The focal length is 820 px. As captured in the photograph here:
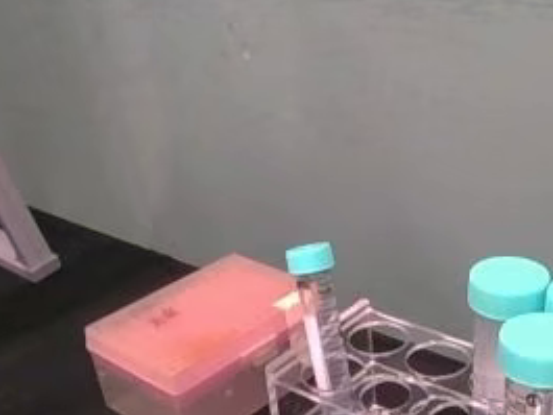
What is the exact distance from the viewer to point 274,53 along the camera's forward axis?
0.893 m

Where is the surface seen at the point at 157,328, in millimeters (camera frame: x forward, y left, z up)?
(459, 65, -67)

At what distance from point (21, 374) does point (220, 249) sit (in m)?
0.575

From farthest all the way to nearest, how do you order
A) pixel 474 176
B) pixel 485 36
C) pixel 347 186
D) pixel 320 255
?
1. pixel 347 186
2. pixel 474 176
3. pixel 485 36
4. pixel 320 255

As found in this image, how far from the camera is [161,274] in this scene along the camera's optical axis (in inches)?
25.07

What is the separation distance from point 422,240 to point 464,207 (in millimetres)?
70

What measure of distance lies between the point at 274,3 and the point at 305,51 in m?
0.059

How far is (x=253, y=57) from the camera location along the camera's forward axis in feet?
3.010

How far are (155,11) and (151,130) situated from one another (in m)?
0.168

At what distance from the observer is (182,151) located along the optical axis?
107.4cm

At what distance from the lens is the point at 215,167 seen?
103.8cm

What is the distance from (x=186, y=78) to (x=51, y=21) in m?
0.274

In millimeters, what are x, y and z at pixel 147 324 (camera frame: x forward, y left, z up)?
(465, 72, -66)

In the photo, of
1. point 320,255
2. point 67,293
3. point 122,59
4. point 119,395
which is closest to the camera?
point 320,255

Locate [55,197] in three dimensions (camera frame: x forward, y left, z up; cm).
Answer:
(136.3, 35.3, 1.5)

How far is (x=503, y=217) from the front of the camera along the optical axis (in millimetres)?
760

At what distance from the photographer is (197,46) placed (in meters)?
0.977

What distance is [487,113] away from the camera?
0.733m

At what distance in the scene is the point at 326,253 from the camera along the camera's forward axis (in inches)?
14.65

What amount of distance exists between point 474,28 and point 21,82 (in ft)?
2.633

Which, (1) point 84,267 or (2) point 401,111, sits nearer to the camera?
(1) point 84,267

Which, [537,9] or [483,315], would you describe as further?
[537,9]

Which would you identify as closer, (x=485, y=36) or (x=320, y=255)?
(x=320, y=255)
